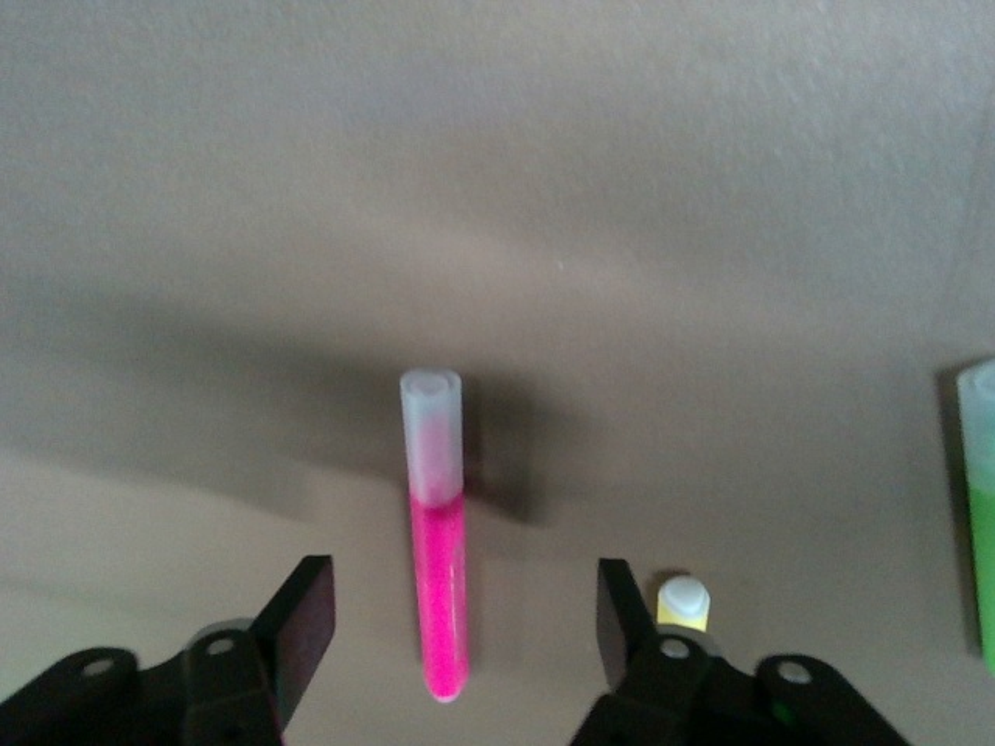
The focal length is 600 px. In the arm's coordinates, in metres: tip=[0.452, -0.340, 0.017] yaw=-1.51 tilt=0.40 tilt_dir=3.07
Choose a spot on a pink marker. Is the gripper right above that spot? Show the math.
Pink marker: at (437, 538)
Spot straight below the gripper: (471, 546)
Gap right in the picture: about -0.008 m
Gap up in the picture: about 0.011 m
Picture right, in the arm's axes = (cos(yaw), sin(yaw)) = (cos(-1.51), sin(-1.51)) = (0.061, -0.998)
Picture up, in the arm's axes = (-sin(yaw), cos(yaw)) = (0.998, 0.061)
Move = gap right * picture right + gap up * picture up = -0.008 * (0.061, -0.998) + 0.011 * (0.998, 0.061) = (0.010, 0.009) m
Target = tip + move = (0.452, -0.340) + (0.010, 0.009) = (0.462, -0.331) m
Distance to move = sqrt(0.010^2 + 0.009^2) = 0.013 m
Lined up (within 0.02 m)? 0.013 < 0.02, so yes
